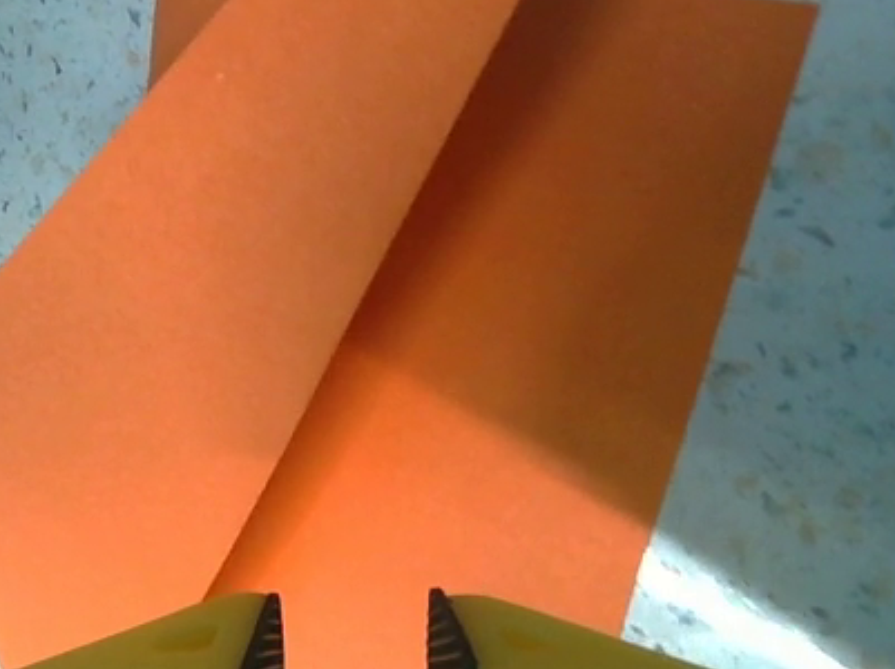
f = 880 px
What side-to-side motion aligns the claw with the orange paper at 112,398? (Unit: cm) Left: 3.1 cm
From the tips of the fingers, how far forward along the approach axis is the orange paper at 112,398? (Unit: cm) Approx. 2.7 cm
